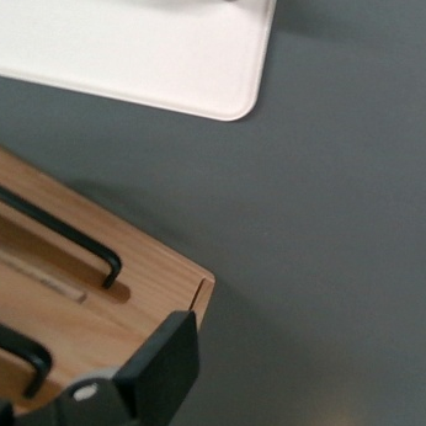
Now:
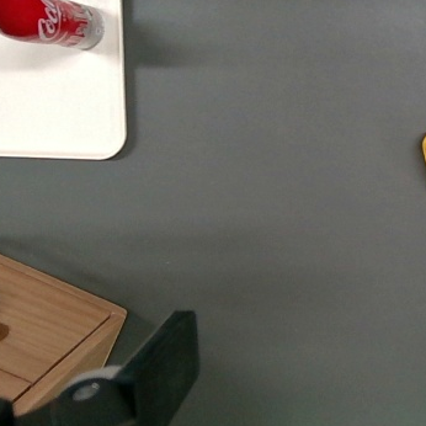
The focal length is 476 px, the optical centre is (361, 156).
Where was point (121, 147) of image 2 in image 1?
[248, 111]
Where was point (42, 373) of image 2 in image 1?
hidden
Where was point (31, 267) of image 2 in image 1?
[120, 218]
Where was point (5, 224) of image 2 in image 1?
[100, 169]
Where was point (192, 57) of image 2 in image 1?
[340, 32]
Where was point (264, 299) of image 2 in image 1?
[352, 282]
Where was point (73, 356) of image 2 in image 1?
hidden
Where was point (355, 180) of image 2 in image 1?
out of view
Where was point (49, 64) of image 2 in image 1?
[185, 8]
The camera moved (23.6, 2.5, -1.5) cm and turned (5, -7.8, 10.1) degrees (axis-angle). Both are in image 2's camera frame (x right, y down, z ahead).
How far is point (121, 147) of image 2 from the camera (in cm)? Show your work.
Match in image 1: (248, 111)
Lens distortion: small
With the camera's turn undone = (248, 111) rotated by (-5, 7.8, -10.1) degrees = (312, 167)
Disparity in x = 312 - 121 = 191 px
Pixels from centre = 312 - 361 = -49 px
Depth = (focal length * move right - pixels from centre * move ahead) / disparity = (476 * 23.6 - (-49) * (-1.5)) / 191 = (11233.6 - 73.5) / 191 = 11160.1 / 191 = 58.4 cm
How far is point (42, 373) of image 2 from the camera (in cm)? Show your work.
Match in image 1: hidden, so can't triangulate
Estimated depth ≈ 46.5 cm
